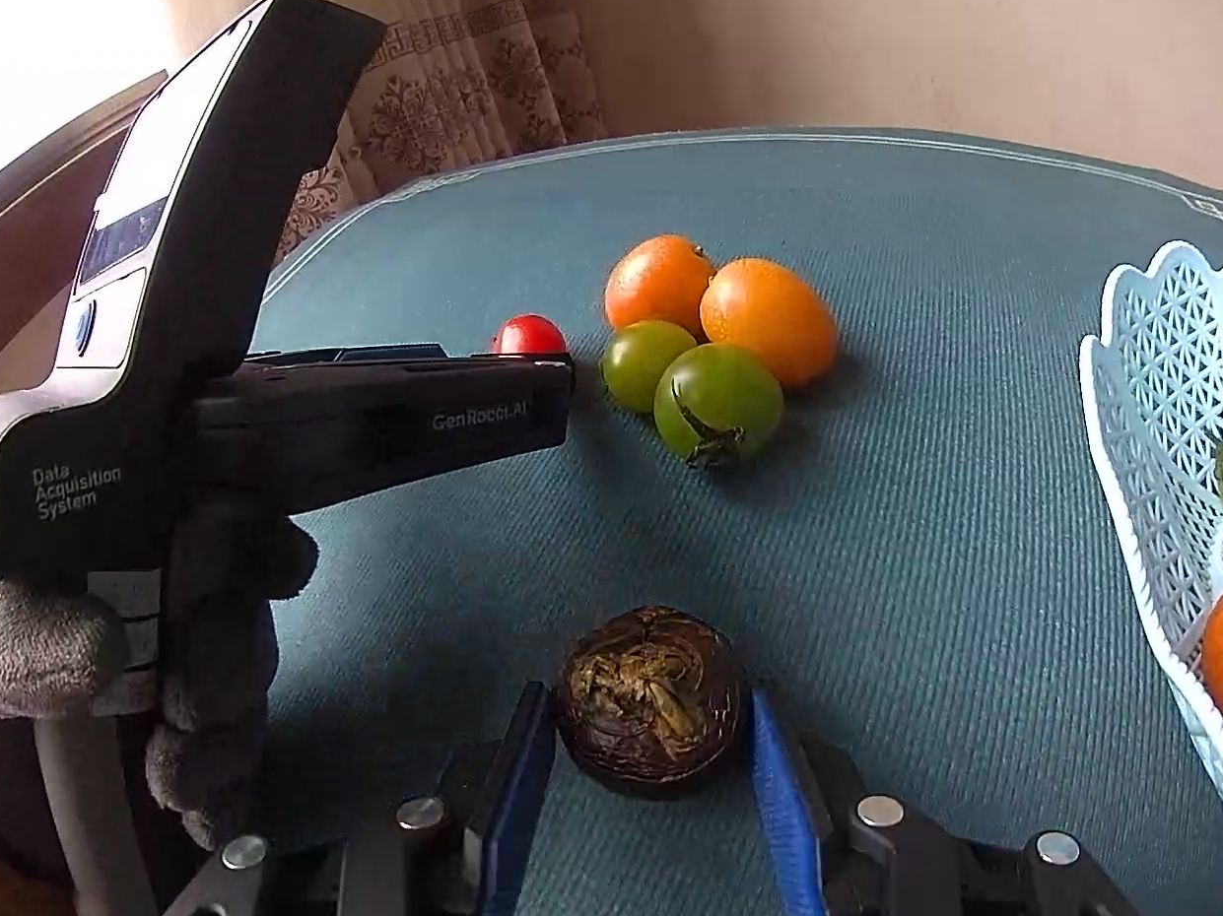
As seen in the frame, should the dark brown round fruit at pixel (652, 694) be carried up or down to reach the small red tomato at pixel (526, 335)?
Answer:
Up
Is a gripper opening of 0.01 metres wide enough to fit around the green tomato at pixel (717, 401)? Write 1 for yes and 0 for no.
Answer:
0
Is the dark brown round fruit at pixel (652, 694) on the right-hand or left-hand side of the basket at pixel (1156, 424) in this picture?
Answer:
Left
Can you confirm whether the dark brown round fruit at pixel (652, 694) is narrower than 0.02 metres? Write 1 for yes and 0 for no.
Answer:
0
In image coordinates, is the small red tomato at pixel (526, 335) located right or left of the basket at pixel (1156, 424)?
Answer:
Left
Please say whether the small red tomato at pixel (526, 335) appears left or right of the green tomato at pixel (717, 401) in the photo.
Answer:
Left
